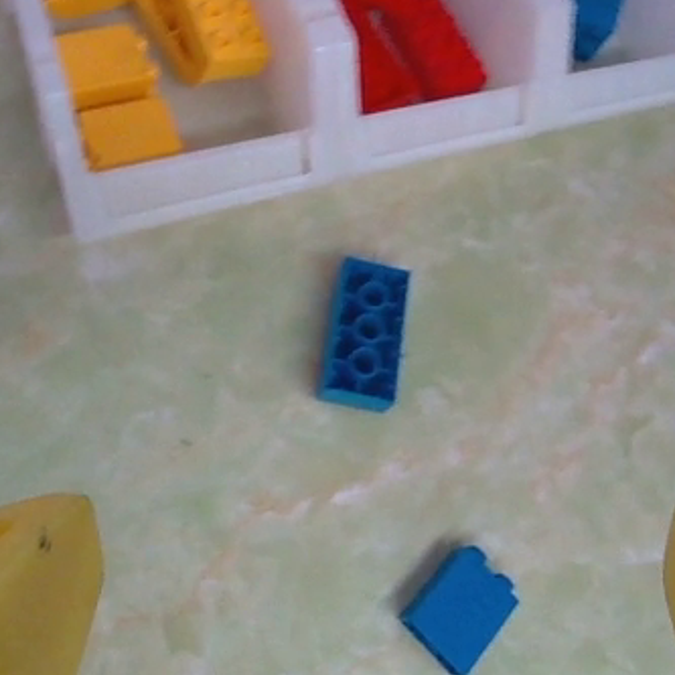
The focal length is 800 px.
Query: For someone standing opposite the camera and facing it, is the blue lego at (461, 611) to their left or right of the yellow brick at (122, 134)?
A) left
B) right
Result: A)
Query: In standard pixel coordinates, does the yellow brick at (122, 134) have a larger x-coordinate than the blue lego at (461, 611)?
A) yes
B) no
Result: B)
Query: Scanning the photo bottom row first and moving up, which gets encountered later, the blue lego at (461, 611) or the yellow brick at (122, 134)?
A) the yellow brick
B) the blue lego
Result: A)
